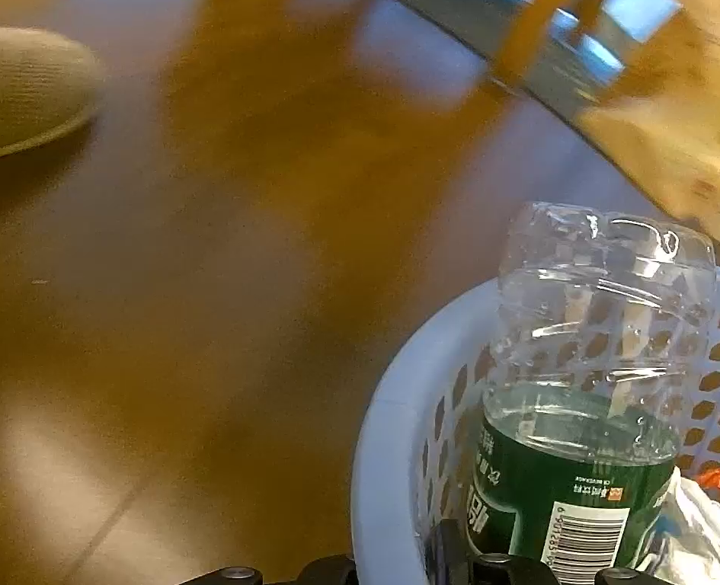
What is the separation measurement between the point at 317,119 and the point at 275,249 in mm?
135

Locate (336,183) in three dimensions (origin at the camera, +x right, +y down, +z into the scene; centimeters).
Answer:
(-1.6, -7.2, 37.2)

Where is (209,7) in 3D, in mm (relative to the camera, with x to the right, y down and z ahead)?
(-137, -255, 446)

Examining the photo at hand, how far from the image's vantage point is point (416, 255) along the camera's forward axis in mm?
363

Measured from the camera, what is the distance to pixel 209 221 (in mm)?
312

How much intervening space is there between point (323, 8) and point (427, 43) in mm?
117

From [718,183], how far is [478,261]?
0.643ft

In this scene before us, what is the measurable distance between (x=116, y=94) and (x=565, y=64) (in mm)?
597

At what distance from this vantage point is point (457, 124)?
0.483 meters

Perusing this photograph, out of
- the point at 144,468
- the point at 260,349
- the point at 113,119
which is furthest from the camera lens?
the point at 113,119

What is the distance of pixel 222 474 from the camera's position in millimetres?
234

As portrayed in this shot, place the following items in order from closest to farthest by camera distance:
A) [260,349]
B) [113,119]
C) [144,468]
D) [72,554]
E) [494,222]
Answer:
[72,554] < [144,468] < [260,349] < [113,119] < [494,222]

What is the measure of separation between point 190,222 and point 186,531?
166 millimetres

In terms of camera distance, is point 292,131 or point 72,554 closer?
point 72,554

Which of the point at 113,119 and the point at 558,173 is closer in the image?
the point at 113,119

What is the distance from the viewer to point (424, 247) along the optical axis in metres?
0.370

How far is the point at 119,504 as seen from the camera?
0.680 feet

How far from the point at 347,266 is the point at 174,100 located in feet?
0.558

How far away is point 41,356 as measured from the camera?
0.230 meters

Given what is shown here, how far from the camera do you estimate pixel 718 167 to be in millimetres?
202

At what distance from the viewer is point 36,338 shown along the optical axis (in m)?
0.233

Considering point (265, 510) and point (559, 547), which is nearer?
point (559, 547)

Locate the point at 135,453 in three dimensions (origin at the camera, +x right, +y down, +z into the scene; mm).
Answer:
(-98, 65, 223)
